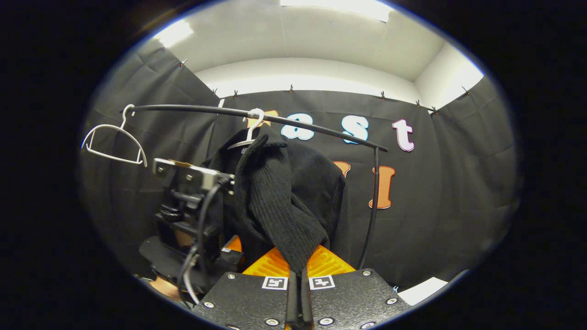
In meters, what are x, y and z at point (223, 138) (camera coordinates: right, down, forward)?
(-0.671, -0.318, 1.244)

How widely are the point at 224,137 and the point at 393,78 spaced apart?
2551 mm

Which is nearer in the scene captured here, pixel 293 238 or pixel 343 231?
pixel 293 238

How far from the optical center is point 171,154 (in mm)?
836

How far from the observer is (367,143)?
0.447m

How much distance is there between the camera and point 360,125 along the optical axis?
930 mm

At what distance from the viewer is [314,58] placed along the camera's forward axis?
1.672 meters

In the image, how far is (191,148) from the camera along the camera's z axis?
1.035 meters

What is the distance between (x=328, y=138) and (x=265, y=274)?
101.0 cm

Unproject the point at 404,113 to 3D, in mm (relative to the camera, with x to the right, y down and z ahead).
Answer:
(866, -489, 849)

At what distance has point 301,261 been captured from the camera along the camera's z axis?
86 mm

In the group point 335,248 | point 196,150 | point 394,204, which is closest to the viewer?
point 335,248

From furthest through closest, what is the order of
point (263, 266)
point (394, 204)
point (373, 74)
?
point (373, 74), point (394, 204), point (263, 266)

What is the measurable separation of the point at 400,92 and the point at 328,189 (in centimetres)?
227.2

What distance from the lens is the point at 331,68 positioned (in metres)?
1.609

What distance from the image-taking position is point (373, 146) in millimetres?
448

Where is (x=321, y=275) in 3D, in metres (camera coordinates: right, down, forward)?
(0.017, 0.077, 0.070)

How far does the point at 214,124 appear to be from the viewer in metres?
1.285

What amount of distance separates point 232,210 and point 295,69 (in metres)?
2.137

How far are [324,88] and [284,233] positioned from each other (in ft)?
4.375

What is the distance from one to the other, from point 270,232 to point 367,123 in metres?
1.066

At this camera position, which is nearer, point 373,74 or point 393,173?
point 393,173

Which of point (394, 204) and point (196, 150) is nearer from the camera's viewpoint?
point (394, 204)
